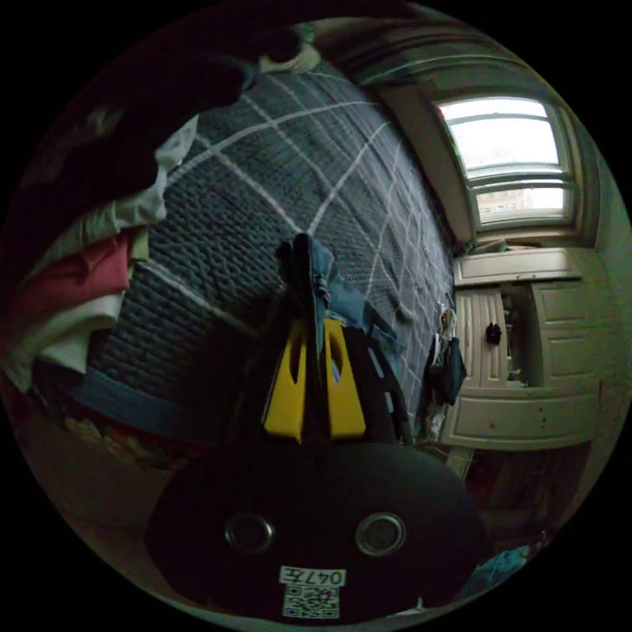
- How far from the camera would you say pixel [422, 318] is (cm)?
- 107.6 centimeters
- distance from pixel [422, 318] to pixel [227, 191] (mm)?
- 1183 millimeters
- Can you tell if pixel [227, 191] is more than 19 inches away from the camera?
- No
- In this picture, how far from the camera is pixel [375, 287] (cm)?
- 57.4 centimeters
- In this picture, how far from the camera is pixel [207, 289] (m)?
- 0.217 meters
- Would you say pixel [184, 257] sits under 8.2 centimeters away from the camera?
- No
